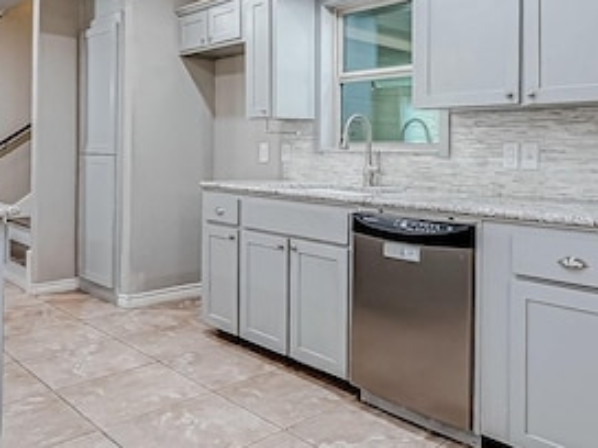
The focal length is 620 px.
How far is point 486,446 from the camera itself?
2.43m

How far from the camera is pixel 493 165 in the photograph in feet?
9.62

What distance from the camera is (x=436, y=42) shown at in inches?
107

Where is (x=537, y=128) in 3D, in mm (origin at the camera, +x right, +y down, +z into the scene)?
(1106, -445, 2725)

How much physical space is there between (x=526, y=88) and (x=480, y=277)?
2.62 ft

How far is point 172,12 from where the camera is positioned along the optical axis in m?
4.50

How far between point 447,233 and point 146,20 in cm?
300

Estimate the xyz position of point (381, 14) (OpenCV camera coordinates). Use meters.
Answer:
(0.50, -1.26, 3.51)

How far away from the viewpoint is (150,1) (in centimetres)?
438

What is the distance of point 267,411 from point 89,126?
9.69ft

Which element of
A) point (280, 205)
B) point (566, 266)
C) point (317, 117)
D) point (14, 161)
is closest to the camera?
point (566, 266)

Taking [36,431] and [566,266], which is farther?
[36,431]

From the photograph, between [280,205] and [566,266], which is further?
[280,205]

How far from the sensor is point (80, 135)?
4.97m

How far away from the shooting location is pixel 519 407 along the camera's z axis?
88.3 inches

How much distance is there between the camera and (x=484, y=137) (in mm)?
2960

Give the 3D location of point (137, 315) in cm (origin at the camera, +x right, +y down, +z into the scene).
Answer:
(-105, 58, 434)

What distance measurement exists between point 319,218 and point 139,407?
1.14 meters

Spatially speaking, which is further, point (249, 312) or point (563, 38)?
point (249, 312)

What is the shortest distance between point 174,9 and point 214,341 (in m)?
2.42

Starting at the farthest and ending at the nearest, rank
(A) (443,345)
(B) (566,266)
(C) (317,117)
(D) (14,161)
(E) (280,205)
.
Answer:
1. (D) (14,161)
2. (C) (317,117)
3. (E) (280,205)
4. (A) (443,345)
5. (B) (566,266)

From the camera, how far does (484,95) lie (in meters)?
2.56

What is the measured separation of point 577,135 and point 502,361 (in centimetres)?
105
